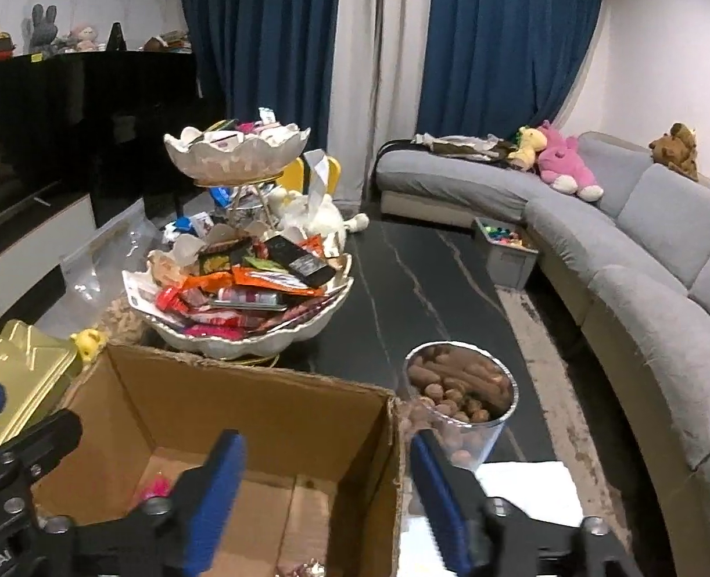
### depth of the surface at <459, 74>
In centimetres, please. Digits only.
203.2

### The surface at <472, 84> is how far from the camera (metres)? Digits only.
2.042

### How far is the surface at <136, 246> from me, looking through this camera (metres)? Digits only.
0.465

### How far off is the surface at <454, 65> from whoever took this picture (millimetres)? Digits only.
1995

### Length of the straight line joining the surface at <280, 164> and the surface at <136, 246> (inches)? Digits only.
9.9

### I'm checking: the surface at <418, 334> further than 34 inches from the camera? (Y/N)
N

